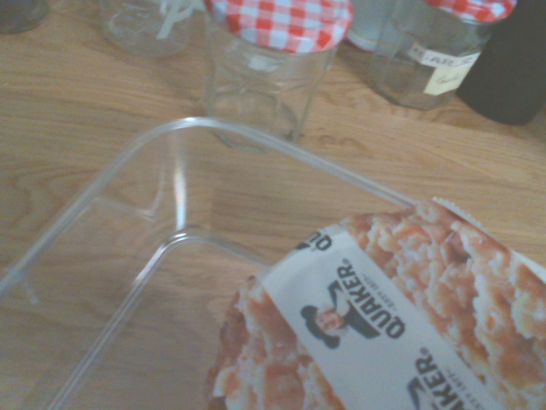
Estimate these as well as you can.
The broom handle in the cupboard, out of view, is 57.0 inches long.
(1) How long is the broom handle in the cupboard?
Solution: The broom handle is 57.0 inches long.
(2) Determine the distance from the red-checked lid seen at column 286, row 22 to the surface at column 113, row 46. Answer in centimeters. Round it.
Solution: 18
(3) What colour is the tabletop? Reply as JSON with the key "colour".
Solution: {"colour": "brown"}
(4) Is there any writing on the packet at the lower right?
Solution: Yes, there is.
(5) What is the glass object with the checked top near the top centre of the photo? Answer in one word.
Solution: Jar
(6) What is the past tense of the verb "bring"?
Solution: Brought
